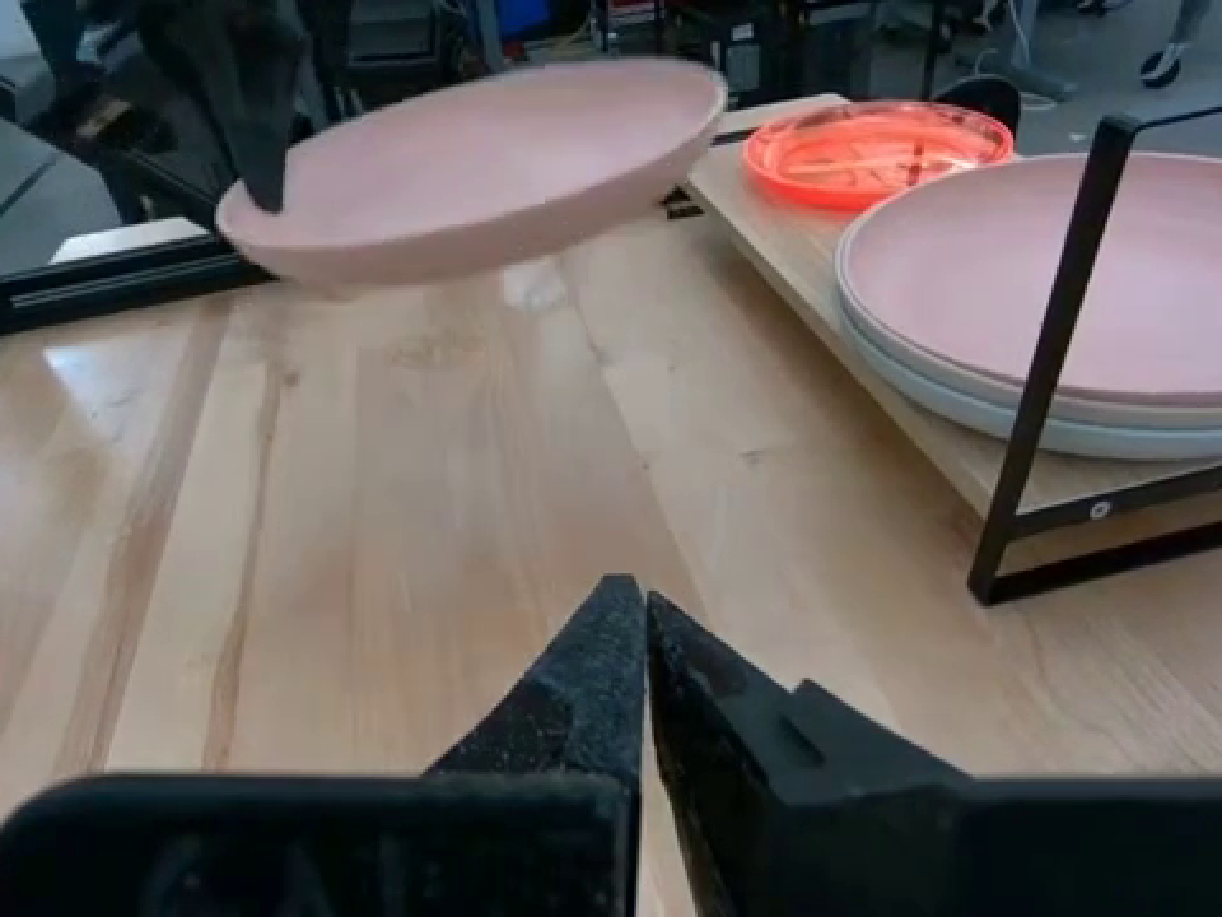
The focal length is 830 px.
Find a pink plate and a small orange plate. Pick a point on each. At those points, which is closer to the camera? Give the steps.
Pink plate: pixel (484, 174), depth ≈ 34.2 cm
Small orange plate: pixel (836, 156), depth ≈ 51.8 cm
Compare the depths: 34.2 < 51.8
Closer to the camera: pink plate
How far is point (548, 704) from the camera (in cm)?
7.0
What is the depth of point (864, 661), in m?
0.295
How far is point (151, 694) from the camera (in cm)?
32.3
